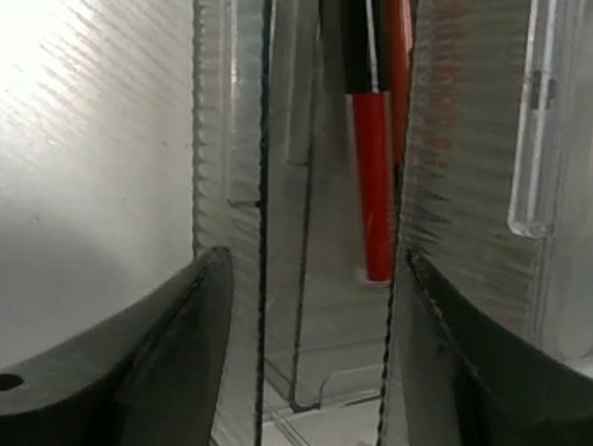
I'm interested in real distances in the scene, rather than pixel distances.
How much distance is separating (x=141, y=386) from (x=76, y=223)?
0.177 meters

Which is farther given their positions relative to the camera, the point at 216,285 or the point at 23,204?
the point at 23,204

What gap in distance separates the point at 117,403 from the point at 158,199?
189 millimetres

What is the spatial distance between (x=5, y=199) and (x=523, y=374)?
0.200 metres

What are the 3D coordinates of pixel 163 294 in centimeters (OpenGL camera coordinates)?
(-2.2, -1.2, -11.5)

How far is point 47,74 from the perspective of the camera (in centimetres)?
23.0

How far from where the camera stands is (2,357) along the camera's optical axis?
243 mm

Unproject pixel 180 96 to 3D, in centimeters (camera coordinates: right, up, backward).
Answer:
(-4.3, 4.7, -25.2)

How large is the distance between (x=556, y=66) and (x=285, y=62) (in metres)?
0.142

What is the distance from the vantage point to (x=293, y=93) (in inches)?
10.01

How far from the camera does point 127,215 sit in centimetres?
25.2

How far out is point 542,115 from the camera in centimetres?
12.5

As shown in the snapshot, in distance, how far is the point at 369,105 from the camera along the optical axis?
207 mm

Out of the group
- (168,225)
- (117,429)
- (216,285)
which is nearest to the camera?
(117,429)

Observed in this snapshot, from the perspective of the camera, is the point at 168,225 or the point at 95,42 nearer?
the point at 95,42

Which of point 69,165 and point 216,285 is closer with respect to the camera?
point 216,285

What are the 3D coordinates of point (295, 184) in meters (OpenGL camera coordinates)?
(0.000, 0.015, -0.261)

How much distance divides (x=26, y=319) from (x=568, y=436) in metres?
0.231

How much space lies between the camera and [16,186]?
233 millimetres

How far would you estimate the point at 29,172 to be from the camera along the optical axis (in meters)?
0.234

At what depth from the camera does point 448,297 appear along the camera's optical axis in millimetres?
112

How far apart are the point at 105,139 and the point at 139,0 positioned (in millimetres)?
51

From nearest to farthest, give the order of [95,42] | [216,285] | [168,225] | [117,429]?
[117,429] → [216,285] → [95,42] → [168,225]
